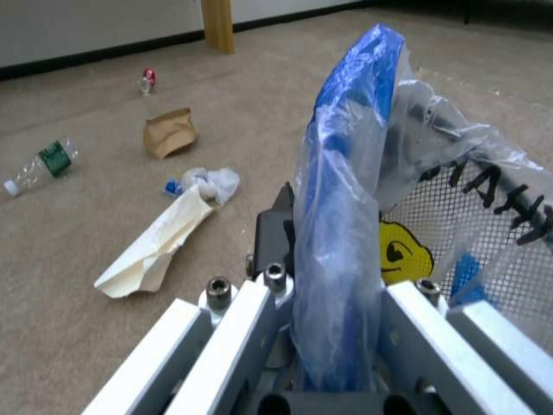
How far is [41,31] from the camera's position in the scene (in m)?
1.524

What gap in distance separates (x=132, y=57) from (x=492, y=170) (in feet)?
6.386

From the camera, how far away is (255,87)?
1236mm

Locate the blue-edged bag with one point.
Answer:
(345, 219)

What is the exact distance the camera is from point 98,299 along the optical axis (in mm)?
501

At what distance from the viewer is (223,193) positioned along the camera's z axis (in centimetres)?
66.9

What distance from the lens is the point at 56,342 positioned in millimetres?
446

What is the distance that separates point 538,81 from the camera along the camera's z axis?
1137 mm

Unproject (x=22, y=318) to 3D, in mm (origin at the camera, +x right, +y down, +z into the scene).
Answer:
(-442, 146, 481)

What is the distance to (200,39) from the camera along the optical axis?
6.445 feet

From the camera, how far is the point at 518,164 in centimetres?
16.3

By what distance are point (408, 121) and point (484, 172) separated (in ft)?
0.185

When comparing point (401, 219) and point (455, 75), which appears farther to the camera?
point (455, 75)

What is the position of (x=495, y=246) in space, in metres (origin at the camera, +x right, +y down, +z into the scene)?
(0.142, 0.020, 0.181)

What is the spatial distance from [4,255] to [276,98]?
35.23 inches

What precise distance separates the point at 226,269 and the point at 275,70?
3.455ft

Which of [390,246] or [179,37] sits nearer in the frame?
[390,246]

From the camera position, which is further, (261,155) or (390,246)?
(261,155)
